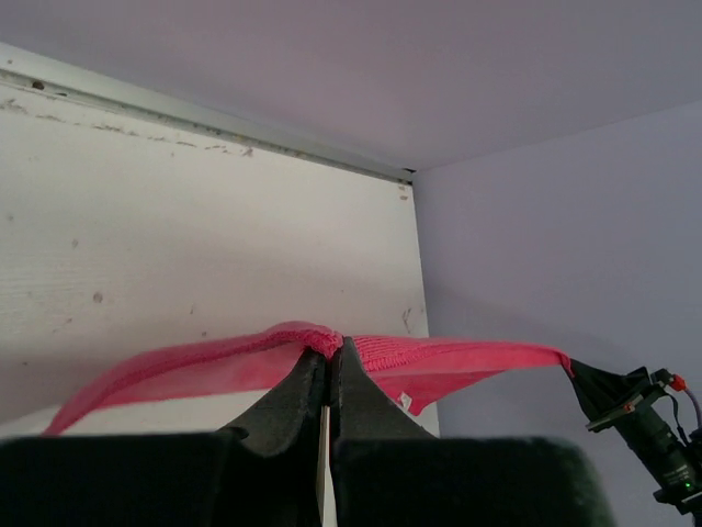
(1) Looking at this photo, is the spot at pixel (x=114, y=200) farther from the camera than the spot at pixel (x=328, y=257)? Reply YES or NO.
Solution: NO
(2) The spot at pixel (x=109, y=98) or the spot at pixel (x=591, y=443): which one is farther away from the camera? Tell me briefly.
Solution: The spot at pixel (x=591, y=443) is further.
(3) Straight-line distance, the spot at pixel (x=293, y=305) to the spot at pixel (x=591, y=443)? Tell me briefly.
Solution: I'd say 61.3 cm.
